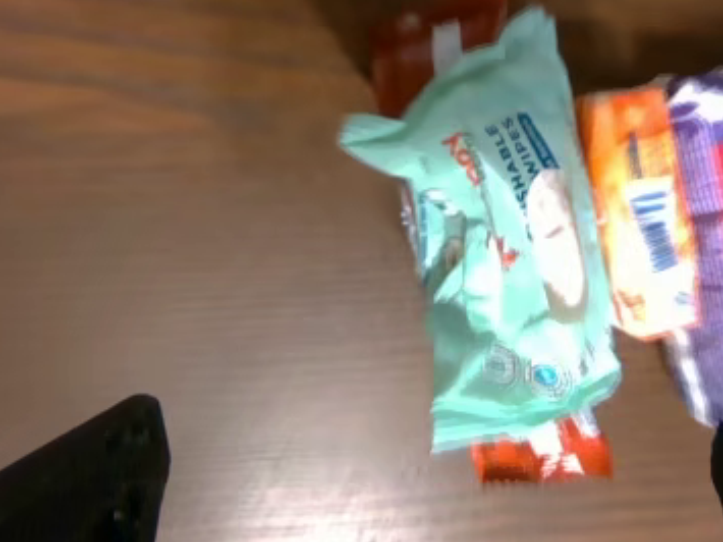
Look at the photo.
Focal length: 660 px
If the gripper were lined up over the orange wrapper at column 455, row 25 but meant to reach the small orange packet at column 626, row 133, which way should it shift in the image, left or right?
right
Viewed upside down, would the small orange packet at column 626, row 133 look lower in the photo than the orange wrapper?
no
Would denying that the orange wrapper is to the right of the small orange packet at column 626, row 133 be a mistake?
no
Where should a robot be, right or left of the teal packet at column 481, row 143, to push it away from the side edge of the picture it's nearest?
right
